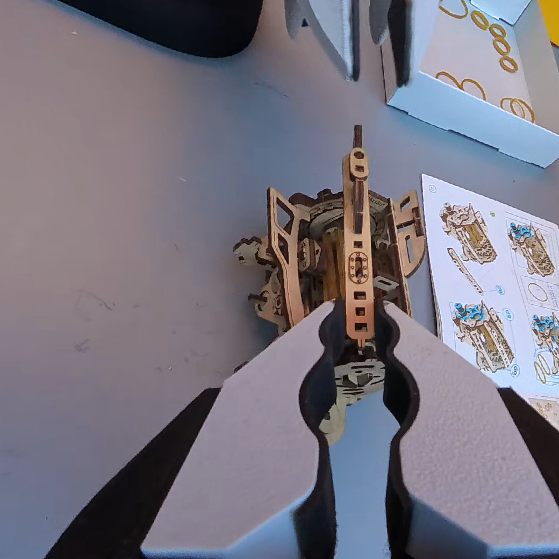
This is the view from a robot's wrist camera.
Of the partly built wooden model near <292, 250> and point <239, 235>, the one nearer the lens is the partly built wooden model near <292, 250>.
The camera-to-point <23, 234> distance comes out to 21.3 cm.
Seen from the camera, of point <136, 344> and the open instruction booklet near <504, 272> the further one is the open instruction booklet near <504, 272>.
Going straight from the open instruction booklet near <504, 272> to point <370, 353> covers 19.9 cm.
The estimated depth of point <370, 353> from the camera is 14.9 cm.
